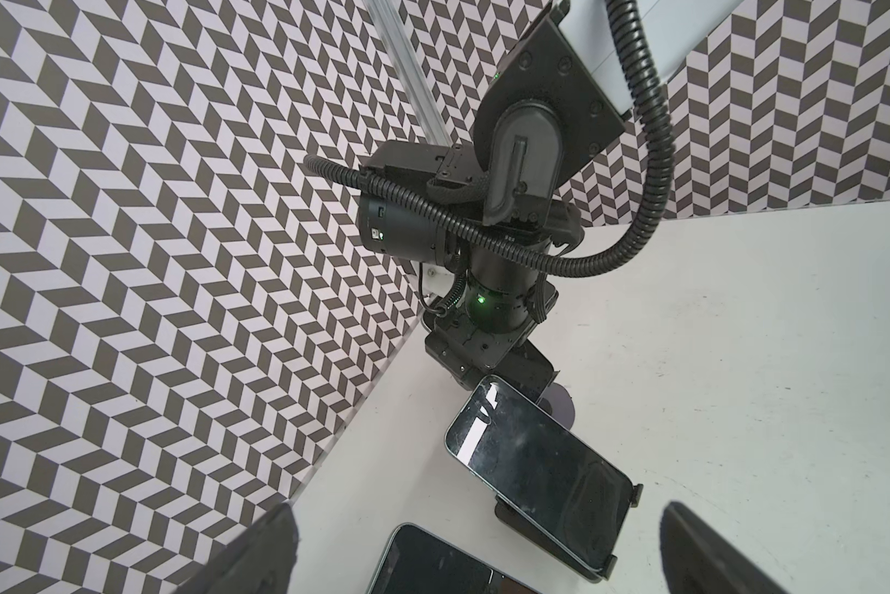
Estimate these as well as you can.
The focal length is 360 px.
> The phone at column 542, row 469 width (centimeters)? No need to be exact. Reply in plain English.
In reality, the phone at column 542, row 469 is 7 centimeters wide.
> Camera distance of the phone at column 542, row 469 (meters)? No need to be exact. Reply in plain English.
The phone at column 542, row 469 appears at a camera distance of 0.29 meters.
